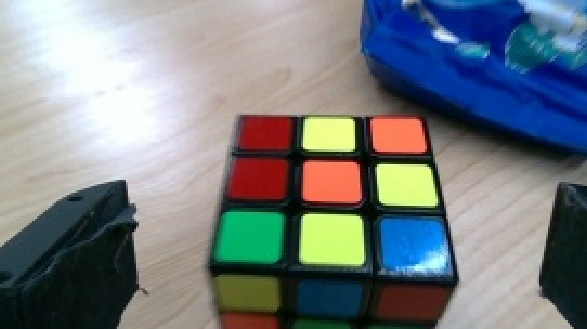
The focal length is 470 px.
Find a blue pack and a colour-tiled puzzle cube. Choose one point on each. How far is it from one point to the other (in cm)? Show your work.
Blue pack: pixel (501, 37), depth ≈ 21.8 cm
Colour-tiled puzzle cube: pixel (332, 262), depth ≈ 10.1 cm
Offset across the image ≈ 12.6 cm
Depth offset = 21.8 - 10.1 = 11.7 cm
Total distance = √(offset across the image² + depth offset²) = √(12.6² + 11.7²) = 17.2 cm
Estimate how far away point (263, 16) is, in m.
0.300
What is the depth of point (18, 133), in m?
0.227
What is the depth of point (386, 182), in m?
0.114
